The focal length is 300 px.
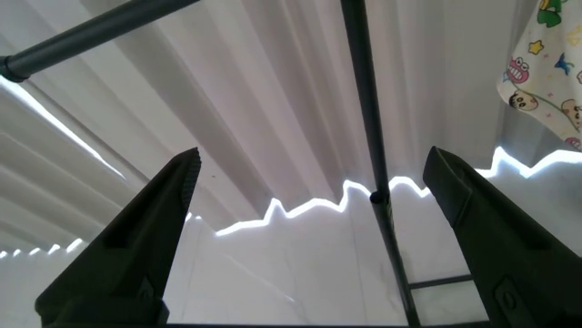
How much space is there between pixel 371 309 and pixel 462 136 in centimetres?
74.6

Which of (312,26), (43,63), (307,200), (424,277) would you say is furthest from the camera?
(307,200)

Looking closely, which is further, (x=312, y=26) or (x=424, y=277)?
(x=424, y=277)

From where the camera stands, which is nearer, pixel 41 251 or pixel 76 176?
pixel 76 176

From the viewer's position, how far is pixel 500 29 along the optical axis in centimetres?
82.1

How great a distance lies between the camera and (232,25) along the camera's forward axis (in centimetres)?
79.0

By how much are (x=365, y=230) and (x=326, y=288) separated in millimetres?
284

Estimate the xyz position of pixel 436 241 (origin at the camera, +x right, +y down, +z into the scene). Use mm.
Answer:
(562, 297, 1135)

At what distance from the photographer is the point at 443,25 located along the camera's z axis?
82.3cm

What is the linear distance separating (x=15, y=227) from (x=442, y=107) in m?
2.12

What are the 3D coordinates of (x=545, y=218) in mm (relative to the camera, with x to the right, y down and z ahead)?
(919, 194, 1059)

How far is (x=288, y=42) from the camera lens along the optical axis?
33.49 inches

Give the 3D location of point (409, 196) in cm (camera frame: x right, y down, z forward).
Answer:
(51.1, 13.6, 126.3)

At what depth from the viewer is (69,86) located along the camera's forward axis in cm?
92.0

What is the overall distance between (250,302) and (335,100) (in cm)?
87.6

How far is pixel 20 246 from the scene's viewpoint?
5.550 ft

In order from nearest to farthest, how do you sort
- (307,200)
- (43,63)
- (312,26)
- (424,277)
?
(43,63), (312,26), (424,277), (307,200)

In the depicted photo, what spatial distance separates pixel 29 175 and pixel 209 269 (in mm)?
892

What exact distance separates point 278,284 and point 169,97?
0.84 m

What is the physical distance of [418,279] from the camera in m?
1.08

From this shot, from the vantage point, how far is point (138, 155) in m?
1.19

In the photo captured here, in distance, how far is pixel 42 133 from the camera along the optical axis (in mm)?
1142

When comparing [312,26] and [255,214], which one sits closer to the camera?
[312,26]
